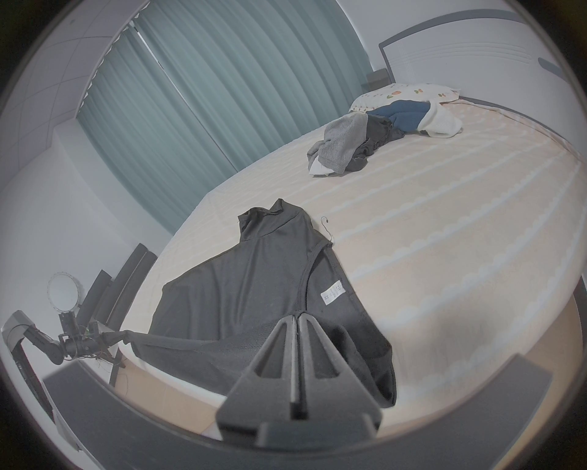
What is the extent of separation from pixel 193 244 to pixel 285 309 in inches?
23.43

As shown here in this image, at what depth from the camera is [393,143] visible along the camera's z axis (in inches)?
15.58

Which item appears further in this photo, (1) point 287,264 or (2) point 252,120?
(2) point 252,120

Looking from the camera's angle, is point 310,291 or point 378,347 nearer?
point 378,347

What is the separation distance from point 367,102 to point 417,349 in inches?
45.12

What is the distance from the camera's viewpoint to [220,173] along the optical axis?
5.519ft

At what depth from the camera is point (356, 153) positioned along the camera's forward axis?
0.377m

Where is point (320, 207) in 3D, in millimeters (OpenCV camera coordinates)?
(60, -62, 347)

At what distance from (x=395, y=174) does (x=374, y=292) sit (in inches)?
10.60

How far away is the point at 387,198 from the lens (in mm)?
268

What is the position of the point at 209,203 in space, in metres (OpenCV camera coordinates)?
(-0.628, -0.238, 1.089)

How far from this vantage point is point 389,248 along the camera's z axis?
0.203 meters

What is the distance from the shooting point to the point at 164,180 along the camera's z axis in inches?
67.11

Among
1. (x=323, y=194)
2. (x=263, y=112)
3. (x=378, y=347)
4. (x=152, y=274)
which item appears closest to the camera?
(x=378, y=347)

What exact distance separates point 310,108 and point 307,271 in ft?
5.287

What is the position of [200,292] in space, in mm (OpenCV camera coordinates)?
(-229, 139, 343)

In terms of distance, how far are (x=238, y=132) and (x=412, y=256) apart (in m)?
1.763

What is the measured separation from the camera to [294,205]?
38.7cm

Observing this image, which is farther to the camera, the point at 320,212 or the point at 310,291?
the point at 320,212

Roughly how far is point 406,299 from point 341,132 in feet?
1.321

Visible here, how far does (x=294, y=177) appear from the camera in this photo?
542 millimetres

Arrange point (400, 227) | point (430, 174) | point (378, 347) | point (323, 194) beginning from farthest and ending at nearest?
point (323, 194)
point (430, 174)
point (400, 227)
point (378, 347)

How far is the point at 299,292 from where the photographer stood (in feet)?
0.732
